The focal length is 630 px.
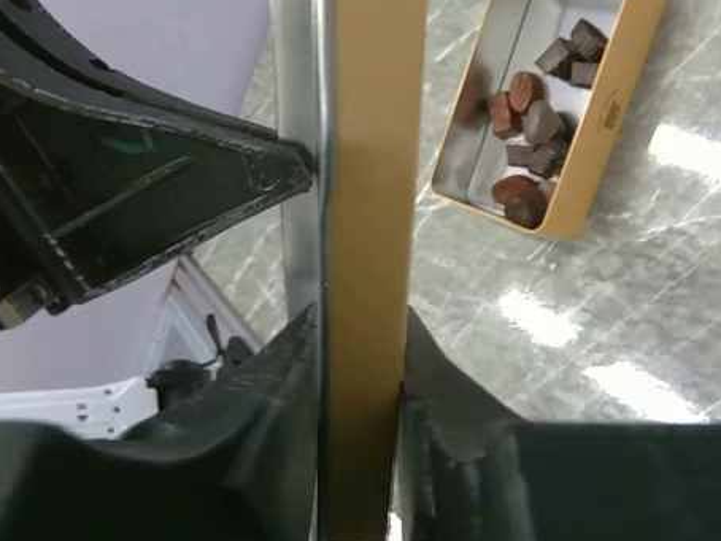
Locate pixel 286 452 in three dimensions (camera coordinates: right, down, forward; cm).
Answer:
(-1.1, 2.8, 9.7)

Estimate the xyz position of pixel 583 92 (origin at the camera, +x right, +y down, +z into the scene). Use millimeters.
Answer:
(165, -131, 449)

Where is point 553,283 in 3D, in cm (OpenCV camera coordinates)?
(14.4, 0.9, 46.3)

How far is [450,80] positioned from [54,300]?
432 mm

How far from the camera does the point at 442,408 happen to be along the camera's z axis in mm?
85

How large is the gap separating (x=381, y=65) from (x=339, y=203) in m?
0.02

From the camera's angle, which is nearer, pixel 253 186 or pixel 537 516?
pixel 537 516

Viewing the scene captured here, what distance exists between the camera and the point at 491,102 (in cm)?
49.5

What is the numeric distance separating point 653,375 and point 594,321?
0.05 meters

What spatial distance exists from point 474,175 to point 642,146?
14.0 cm

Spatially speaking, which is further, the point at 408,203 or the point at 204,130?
the point at 204,130

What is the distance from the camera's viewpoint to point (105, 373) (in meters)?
0.93

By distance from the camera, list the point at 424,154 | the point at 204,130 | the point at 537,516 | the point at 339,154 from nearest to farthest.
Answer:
the point at 537,516
the point at 339,154
the point at 204,130
the point at 424,154

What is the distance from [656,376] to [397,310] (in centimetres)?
36.5

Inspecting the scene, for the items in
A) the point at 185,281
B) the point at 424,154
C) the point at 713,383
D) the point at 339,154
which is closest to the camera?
the point at 339,154

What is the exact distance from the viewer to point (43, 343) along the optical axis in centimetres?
85.3

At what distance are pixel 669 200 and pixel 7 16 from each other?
380mm

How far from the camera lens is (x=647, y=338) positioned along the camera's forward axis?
1.340 ft

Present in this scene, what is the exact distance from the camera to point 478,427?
3.01 inches

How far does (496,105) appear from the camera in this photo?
0.49 meters

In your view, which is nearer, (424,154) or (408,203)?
(408,203)

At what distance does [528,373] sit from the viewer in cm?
47.4

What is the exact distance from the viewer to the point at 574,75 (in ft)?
1.41
